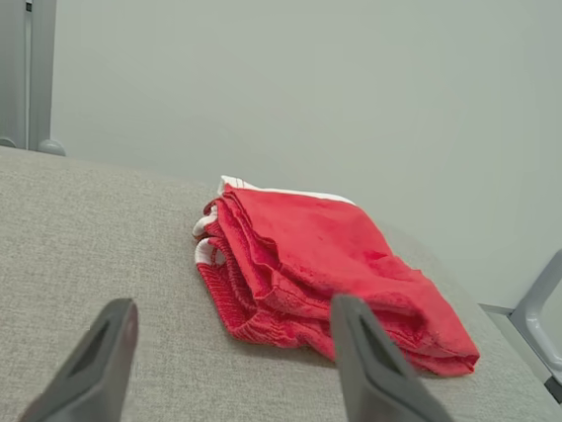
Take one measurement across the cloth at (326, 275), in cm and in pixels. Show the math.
Physical size ≈ 14.8 cm
Endpoints: (195, 253), (441, 295)
Size in the image = √((441 − 195)² + (295 − 253)²) = 250 px
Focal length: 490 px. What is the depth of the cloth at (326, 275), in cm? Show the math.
Depth = focal length × physical size ÷ size in the image = 490 × 14.8 ÷ 250 = 29.0 cm
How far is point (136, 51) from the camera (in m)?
0.675
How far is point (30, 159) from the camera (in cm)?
40.9
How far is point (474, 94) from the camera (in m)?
0.743
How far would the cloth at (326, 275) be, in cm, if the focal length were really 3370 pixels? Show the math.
Depth = focal length × physical size ÷ size in the image = 3370 × 14.8 ÷ 250 = 199.5 cm
